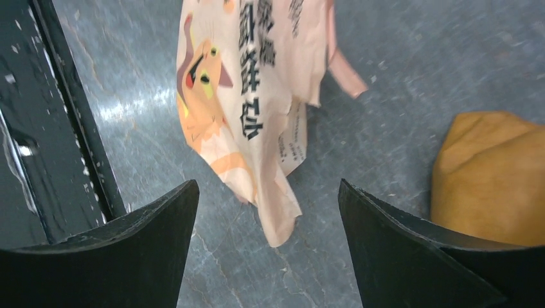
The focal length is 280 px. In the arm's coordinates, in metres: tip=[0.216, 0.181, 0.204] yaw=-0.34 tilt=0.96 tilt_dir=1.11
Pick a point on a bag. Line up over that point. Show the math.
Bag: pixel (256, 44)
Spot straight below the gripper: (257, 184)
Offset right in the picture ≈ -0.004 m
Offset up in the picture ≈ 0.091 m
Picture right, in the arm's axes = (cos(yaw), sin(yaw)) = (cos(-0.34), sin(-0.34)) = (0.943, -0.333)
Picture up, in the arm's axes = (-sin(yaw), cos(yaw)) = (0.333, 0.943)
Move = offset right × picture right + offset up × picture up = -0.004 × (0.943, -0.333) + 0.091 × (0.333, 0.943) = (0.027, 0.087) m
Goal = tip + move = (0.216, 0.181) + (0.027, 0.087) = (0.243, 0.268) m
Distance to move = √(0.027² + 0.087²) = 0.091 m
Lined up already (within 0.02 m)? 0.091 ≥ 0.02, so no
